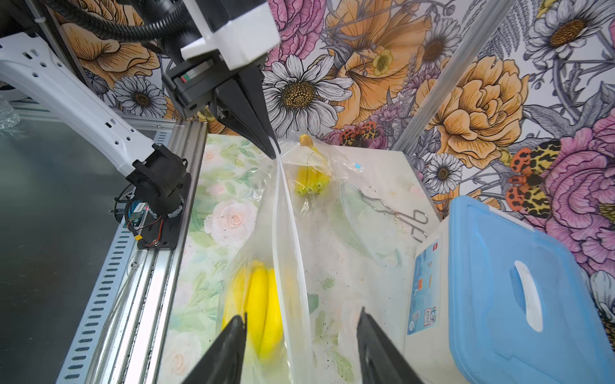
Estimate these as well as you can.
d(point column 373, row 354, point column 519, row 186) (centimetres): 68
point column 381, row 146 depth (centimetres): 86
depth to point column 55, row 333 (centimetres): 34
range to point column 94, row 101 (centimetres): 33
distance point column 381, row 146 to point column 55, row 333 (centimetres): 97
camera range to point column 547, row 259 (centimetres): 41
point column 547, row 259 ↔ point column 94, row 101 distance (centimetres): 84
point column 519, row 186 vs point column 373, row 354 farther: point column 519, row 186
